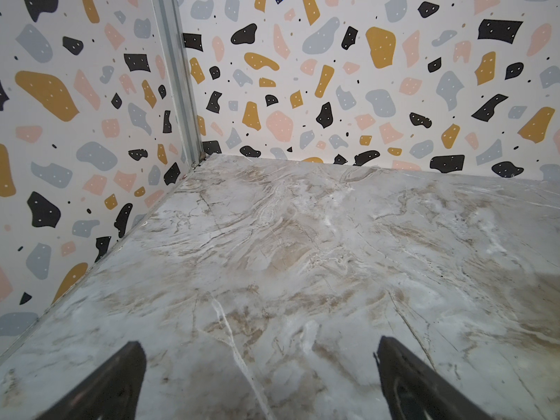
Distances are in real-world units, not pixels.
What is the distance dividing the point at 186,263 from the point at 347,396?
0.669ft

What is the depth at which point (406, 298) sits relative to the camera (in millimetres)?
245

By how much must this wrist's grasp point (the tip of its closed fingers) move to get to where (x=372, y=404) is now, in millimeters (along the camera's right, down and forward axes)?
(75, 78, 80)

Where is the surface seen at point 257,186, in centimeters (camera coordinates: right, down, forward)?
(-4.2, -3.8, 42.1)

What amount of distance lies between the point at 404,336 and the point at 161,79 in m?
0.524

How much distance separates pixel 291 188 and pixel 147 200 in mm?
265

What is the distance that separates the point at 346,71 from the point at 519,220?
334 millimetres

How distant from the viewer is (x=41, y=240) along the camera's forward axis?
0.256m

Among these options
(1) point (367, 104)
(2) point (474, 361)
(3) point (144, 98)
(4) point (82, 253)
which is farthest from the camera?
(1) point (367, 104)

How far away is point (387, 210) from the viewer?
1.201 feet

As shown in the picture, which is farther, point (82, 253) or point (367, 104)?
point (367, 104)

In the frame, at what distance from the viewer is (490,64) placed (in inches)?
16.11

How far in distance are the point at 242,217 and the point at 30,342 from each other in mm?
253

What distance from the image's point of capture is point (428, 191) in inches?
16.06

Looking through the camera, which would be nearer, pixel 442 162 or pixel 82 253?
pixel 82 253

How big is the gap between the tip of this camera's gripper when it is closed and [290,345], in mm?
126

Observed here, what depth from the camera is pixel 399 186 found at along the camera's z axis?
422 mm

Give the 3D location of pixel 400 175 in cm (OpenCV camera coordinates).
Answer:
(22.0, -5.8, 45.6)

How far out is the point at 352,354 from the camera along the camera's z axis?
199 mm

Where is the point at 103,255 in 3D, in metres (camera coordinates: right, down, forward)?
(-0.269, 0.065, 0.336)

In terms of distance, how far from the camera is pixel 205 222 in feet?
1.115

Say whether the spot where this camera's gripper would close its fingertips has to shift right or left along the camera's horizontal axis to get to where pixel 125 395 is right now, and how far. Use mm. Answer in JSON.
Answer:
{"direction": "left", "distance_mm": 44}

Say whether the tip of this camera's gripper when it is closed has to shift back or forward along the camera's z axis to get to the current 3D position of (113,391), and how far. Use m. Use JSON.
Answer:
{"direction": "back", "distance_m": 0.024}

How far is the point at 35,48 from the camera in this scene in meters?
0.245

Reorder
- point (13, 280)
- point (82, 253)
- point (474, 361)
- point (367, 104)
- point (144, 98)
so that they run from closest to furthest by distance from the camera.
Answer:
1. point (474, 361)
2. point (13, 280)
3. point (82, 253)
4. point (144, 98)
5. point (367, 104)

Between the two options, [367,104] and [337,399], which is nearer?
[337,399]

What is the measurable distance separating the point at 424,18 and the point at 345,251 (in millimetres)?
364
